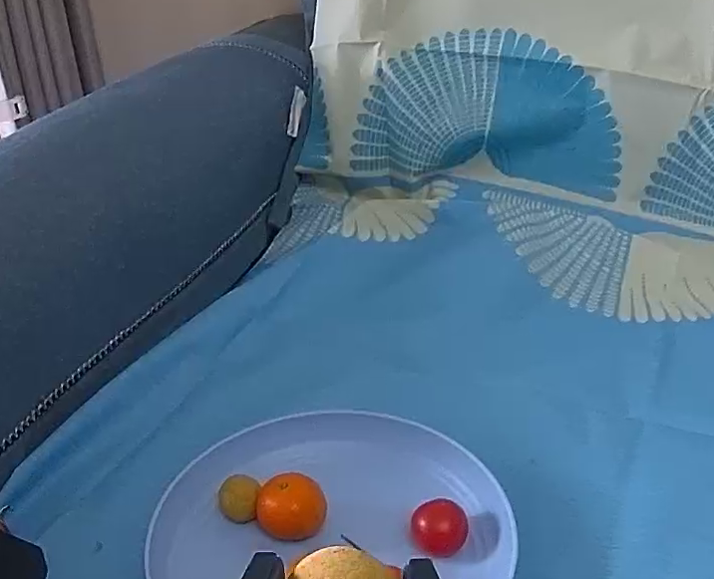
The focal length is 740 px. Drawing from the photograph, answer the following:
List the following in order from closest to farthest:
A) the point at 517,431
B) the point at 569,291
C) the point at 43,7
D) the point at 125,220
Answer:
the point at 517,431 → the point at 125,220 → the point at 569,291 → the point at 43,7

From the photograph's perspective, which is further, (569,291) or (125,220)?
(569,291)

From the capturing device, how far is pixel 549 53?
649mm

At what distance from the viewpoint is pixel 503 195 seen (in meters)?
0.682

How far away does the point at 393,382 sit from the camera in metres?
0.514

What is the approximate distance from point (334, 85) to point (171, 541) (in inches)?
18.97

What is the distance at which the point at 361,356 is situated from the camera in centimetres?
53.9

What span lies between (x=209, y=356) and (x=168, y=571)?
20.5 cm

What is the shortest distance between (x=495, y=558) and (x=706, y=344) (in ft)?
0.898

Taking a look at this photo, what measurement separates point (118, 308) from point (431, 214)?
0.980 ft

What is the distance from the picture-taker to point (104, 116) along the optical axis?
59.1cm

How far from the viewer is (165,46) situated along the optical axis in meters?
1.060

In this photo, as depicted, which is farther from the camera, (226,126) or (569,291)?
(226,126)

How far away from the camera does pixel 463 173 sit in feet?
2.316

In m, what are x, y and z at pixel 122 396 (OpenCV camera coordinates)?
(-0.164, 0.072, 0.502)

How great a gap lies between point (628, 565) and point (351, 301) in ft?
1.008

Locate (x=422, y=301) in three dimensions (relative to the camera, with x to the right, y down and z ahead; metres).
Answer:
(0.051, 0.009, 0.590)

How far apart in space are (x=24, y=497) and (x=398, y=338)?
0.947 ft

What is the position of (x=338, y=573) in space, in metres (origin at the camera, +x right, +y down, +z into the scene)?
(-0.003, 0.049, 0.123)

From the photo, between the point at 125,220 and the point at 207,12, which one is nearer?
the point at 125,220

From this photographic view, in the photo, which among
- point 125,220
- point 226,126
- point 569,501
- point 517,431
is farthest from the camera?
point 226,126

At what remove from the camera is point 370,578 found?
0.123 meters

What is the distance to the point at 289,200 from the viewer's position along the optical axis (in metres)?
0.746
